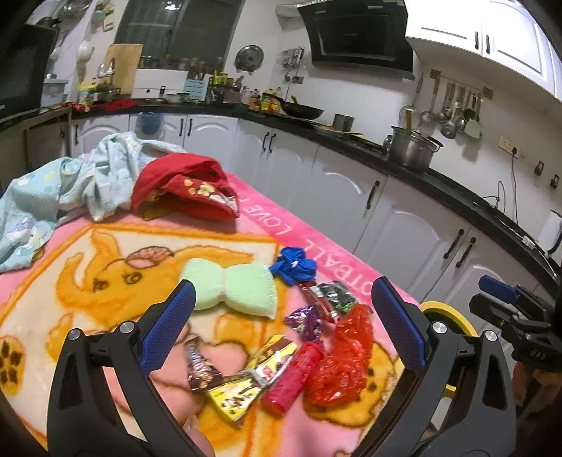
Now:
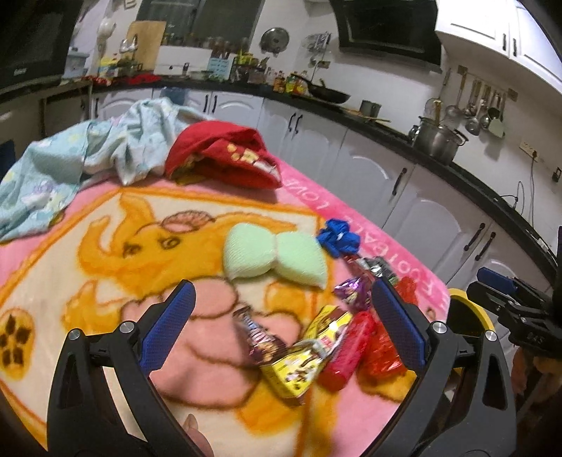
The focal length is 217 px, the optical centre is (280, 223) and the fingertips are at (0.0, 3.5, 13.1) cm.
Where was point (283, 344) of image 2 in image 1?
[219, 374]
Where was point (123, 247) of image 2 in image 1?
[93, 282]
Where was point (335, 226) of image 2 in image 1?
[290, 254]
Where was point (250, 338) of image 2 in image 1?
[190, 367]
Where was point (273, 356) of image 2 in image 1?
[208, 384]
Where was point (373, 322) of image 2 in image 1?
[318, 352]
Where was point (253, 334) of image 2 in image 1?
[194, 364]
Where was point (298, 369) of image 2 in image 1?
[236, 396]
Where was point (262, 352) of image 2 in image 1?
[198, 380]
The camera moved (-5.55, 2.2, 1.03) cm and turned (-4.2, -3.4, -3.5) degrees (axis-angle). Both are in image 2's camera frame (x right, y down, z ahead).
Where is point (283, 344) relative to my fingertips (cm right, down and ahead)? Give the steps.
In image 1: (219, 374)
Lens distortion: too large to triangulate
Estimated depth ≈ 15.3 cm
Right of the camera ≈ 0.2 cm
Down from the camera ≈ 9.6 cm
Offset = (right, down, depth) - fingertips = (0.2, 9.6, 15.3) - (0.0, 3.5, 13.1) = (0.2, 6.1, 2.2) cm
Between the fingers? no
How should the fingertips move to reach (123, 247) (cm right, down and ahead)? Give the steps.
In image 1: (93, 282)
Lens distortion: too large to triangulate
Estimated depth ≈ 22.5 cm
Right of the camera ≈ -20.3 cm
Down from the camera ≈ 3.1 cm
Offset = (right, down, depth) - fingertips = (-20.3, 3.1, 22.5) - (0.0, 3.5, 13.1) = (-20.3, -0.4, 9.4) cm
Between the fingers? no
